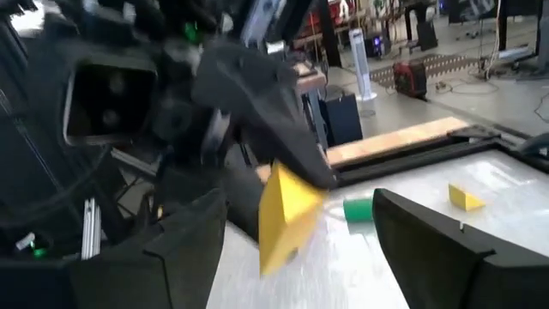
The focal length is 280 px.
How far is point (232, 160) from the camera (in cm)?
17.4
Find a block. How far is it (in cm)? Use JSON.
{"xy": [287, 214], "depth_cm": 10.8}
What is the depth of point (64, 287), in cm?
3.6
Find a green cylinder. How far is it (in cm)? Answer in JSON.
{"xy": [360, 209], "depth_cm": 41.0}
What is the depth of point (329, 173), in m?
0.12
